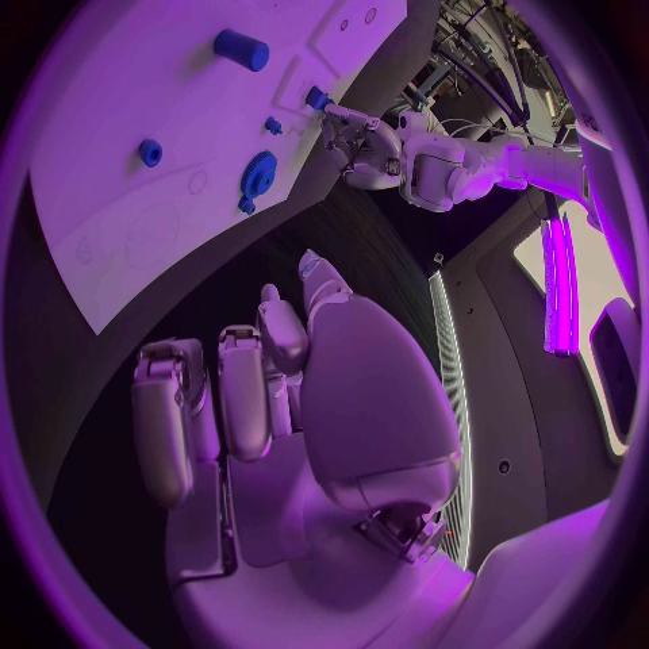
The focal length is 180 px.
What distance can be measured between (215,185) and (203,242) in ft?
0.254

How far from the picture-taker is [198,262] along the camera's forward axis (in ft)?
0.849

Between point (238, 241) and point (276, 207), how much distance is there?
113mm

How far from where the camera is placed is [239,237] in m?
0.337

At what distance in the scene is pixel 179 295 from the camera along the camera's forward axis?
25.6cm

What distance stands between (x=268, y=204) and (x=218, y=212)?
0.144 meters

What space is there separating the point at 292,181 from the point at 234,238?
158mm

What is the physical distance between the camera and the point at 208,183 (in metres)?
0.155

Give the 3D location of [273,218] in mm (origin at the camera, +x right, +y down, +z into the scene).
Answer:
(-115, -213, 423)

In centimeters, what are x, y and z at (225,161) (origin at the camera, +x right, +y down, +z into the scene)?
(-10.3, -14.2, 15.3)

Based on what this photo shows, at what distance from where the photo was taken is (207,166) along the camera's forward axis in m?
0.137

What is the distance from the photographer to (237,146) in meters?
0.152

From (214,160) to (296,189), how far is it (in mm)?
304

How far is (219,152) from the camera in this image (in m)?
0.137

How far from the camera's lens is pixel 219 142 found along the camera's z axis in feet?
0.419

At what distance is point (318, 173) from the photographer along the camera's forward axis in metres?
0.440

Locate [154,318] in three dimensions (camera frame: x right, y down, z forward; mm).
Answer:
(-258, -7, 217)

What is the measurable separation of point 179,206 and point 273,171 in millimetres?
141
